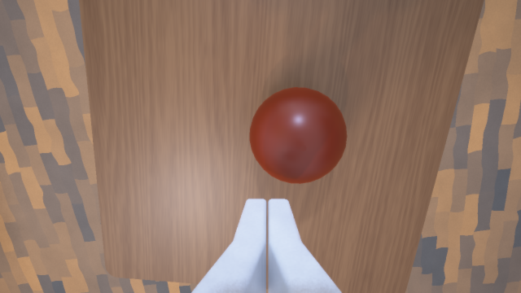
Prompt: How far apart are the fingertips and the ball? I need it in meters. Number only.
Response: 0.044

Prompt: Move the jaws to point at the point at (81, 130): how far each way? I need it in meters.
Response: left 0.134, up 0.026

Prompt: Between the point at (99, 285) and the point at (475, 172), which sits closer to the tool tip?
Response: point at (475, 172)

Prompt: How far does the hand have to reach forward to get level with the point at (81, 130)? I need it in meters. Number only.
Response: 0.079

